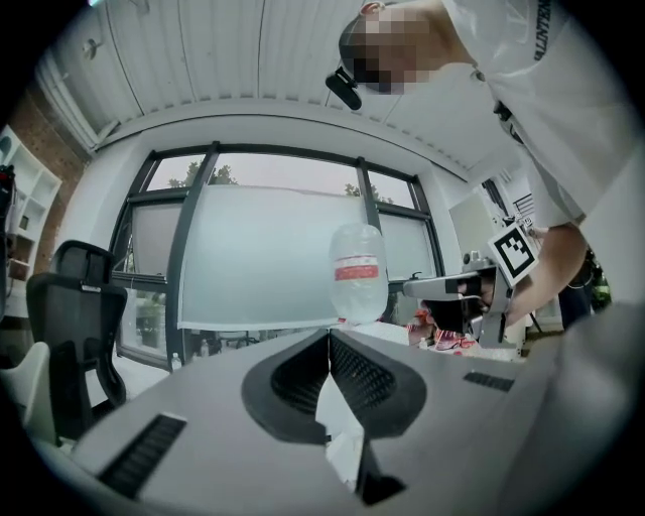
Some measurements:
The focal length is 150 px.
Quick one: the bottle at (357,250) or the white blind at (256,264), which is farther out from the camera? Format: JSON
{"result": "white blind"}
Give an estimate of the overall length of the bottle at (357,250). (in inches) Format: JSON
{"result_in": 16.9}
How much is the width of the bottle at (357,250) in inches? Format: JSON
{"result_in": 9.4}
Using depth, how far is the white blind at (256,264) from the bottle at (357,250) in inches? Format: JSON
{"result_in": 33.8}
